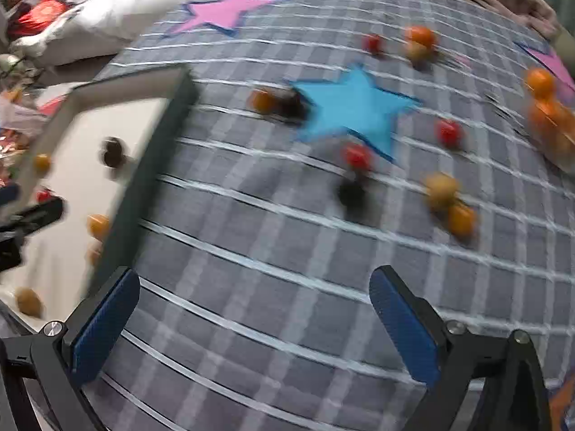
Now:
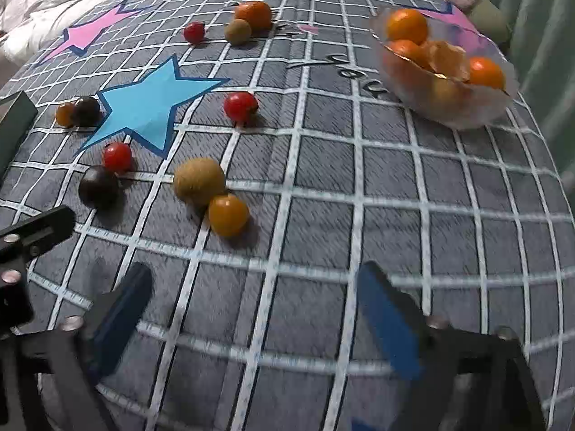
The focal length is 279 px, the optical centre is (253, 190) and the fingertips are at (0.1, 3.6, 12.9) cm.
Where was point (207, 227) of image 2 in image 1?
[447, 229]
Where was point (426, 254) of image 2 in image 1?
[573, 262]
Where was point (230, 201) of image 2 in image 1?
[468, 212]
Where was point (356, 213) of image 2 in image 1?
[525, 227]
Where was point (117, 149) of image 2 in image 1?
[361, 151]
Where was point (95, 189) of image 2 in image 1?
[349, 188]
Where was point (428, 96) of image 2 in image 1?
[553, 145]
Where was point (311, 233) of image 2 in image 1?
[505, 239]
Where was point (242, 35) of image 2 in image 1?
[419, 58]
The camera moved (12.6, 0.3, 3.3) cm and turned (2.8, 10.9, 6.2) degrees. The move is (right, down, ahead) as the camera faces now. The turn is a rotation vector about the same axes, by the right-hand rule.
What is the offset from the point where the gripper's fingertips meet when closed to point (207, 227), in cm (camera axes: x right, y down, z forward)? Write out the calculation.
In image 1: (447, 229)
Lens distortion: too large to triangulate
Depth by eye ≈ 14.2 cm
Right of the camera = (x − centre x) × depth / focal length = (207 − 253) × 14.2 / 279 = -2.3 cm
Down from the camera = (y − centre y) × depth / focal length = (227 − 190) × 14.2 / 279 = 1.9 cm
Offset = (right, down, depth) − fingertips = (-2.3, 1.9, 14.2) − (0.1, 3.6, 12.9) = (-2.4, -1.7, 1.3) cm
If I closed now, would that point be between the fingertips? no
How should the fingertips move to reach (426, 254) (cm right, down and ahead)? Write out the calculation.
In image 1: (573, 262)
Lens distortion: too large to triangulate
Depth by eye ≈ 12.0 cm
Right of the camera ≈ 8.8 cm
Down from the camera ≈ 3.2 cm
Offset = (right, down, depth) − fingertips = (8.8, 3.2, 12.0) − (0.1, 3.6, 12.9) = (8.7, -0.4, -0.9) cm
If I closed now, would that point be between the fingertips? no
